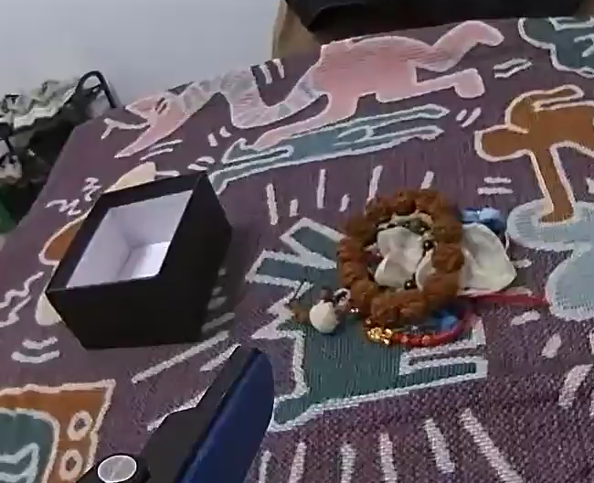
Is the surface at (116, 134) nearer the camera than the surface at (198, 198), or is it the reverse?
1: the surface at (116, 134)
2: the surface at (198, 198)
2: the surface at (198, 198)

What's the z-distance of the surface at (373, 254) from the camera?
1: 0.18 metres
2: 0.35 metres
2: 0.35 metres

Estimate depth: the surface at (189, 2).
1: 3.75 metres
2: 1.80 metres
2: 1.80 metres

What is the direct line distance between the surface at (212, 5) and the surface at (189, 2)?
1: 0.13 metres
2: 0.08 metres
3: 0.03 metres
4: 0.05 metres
2: 0.08 metres

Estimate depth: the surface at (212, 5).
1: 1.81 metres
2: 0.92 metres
1: 1.81 metres

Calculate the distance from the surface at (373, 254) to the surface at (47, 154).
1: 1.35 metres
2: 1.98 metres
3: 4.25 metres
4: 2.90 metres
2: 1.98 metres

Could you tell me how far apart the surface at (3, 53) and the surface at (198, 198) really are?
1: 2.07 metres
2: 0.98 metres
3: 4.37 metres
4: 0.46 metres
1: 2.07 metres

